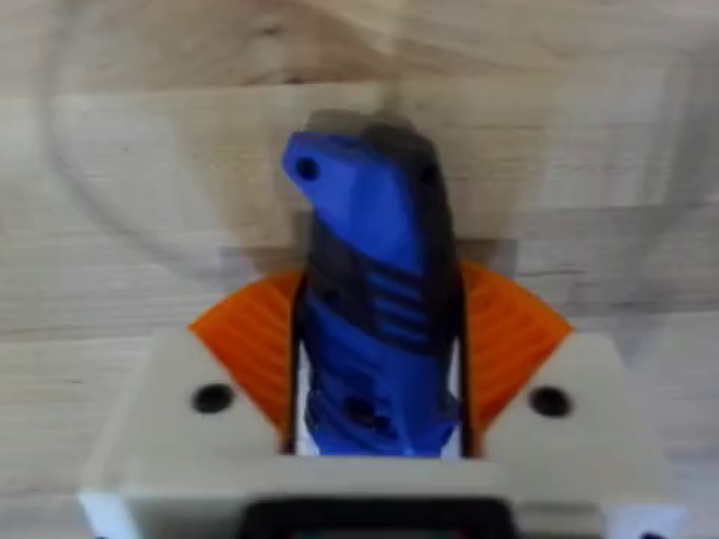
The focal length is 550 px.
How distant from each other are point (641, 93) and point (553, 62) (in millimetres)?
32

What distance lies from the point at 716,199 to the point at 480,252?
0.086 m

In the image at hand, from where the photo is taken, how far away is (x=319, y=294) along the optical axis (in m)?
0.175

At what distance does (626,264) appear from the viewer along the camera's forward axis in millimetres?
206

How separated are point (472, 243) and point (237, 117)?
0.305 feet

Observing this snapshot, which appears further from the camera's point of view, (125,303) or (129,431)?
(125,303)

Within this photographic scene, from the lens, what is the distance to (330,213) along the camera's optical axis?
0.568 ft

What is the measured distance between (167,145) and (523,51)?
11.8 centimetres

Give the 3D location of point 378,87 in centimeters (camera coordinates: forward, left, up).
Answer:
(17.3, -0.6, 5.8)

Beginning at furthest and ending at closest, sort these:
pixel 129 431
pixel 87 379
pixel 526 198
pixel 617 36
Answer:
pixel 87 379 > pixel 526 198 > pixel 617 36 > pixel 129 431

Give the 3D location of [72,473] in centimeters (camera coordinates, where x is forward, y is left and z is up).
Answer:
(25.2, 13.0, -9.3)

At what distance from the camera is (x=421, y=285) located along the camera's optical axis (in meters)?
0.170

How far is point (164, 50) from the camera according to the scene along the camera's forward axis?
0.167 m

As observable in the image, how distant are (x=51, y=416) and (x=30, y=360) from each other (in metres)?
0.030

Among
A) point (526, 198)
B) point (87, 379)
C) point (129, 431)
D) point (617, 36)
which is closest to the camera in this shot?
point (129, 431)

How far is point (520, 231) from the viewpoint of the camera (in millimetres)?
199

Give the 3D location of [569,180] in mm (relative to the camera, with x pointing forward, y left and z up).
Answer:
(189, -73, 31)

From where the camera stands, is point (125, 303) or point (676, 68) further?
point (125, 303)

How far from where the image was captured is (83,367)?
0.732 ft

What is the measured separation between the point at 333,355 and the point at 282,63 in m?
0.093

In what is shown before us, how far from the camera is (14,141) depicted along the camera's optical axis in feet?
0.588

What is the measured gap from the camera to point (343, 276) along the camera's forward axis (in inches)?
6.78

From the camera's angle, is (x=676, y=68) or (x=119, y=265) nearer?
(x=676, y=68)
